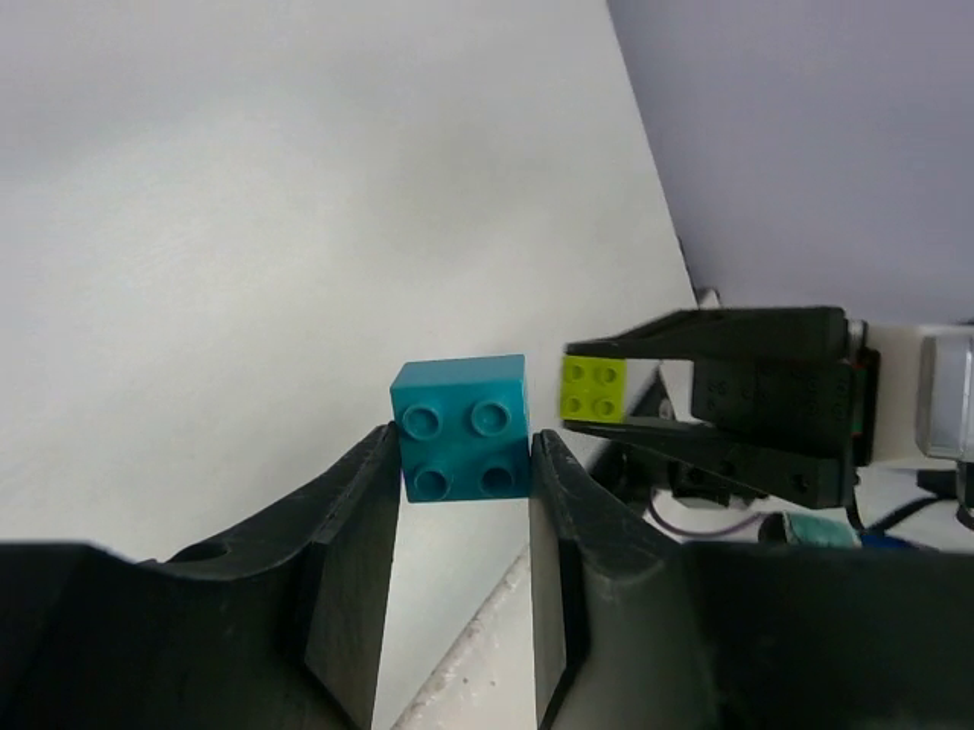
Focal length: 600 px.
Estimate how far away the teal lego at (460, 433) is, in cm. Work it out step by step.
Real size ≈ 3.5 cm
Edge pixels: (456, 359), (464, 499)
Size in the image = √((464 - 456)² + (499 - 359)²) = 140 px
Depth = focal length · real size / size in the image = 600 · 3.5 / 140 = 15.0 cm
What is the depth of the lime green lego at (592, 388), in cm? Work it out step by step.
Real size ≈ 3.0 cm
Edge pixels: (592, 358), (592, 420)
Size in the image = 420 - 358 = 62 px
Depth = focal length · real size / size in the image = 600 · 3.0 / 62 = 29.0 cm
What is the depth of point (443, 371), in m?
0.148
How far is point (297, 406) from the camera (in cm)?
38.1
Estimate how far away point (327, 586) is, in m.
0.080
